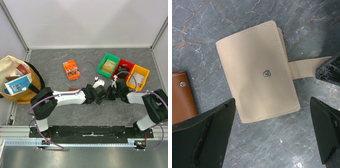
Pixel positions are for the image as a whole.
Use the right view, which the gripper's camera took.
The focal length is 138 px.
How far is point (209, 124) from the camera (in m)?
0.089
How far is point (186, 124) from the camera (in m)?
0.081
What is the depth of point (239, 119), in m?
0.191
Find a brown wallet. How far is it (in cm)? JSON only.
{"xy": [174, 99], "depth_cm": 17.7}
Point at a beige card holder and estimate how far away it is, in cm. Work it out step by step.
Position in the image: (258, 70)
Edges: (263, 23), (294, 111)
Span in the image = sqrt((294 - 263)^2 + (111 - 23)^2) = 93 px
Physical span: about 10.5 cm
Depth = focal length * physical span / span in the image = 138 * 10.5 / 93 = 15.6 cm
